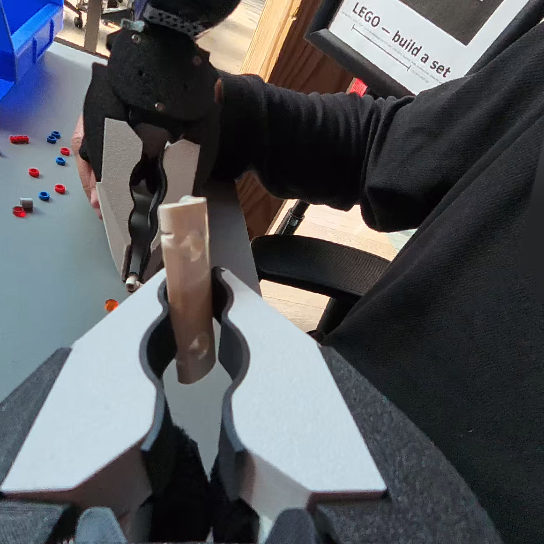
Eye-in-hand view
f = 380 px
the tan Technic beam at pixel (x=186, y=253) compared to the surface at (x=413, y=7), nearer - The tan Technic beam at pixel (x=186, y=253).
farther item, the surface at (x=389, y=354) vs the surface at (x=329, y=541) - The surface at (x=389, y=354).
the surface at (x=99, y=48) range from camera - 2760 millimeters.
which farther the surface at (x=105, y=86) or the surface at (x=322, y=34) - The surface at (x=322, y=34).
the surface at (x=133, y=519) distance from lens - 139 millimeters.
